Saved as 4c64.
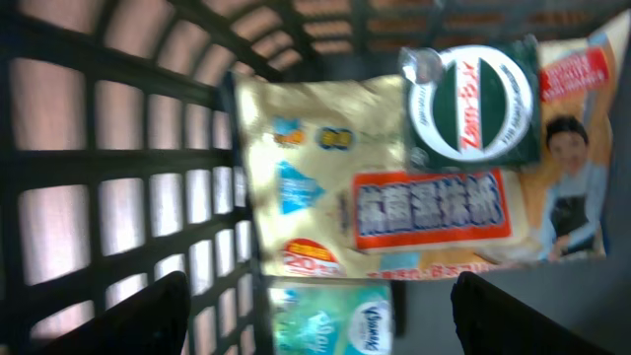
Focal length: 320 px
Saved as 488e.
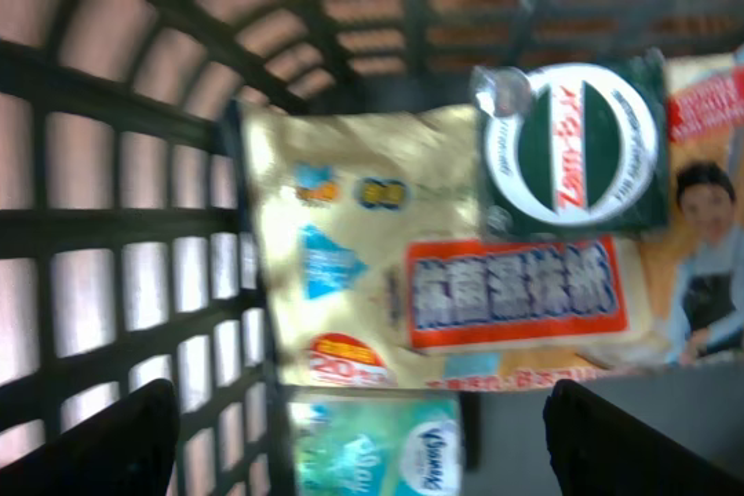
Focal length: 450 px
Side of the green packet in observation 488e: right.
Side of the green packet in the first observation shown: right.
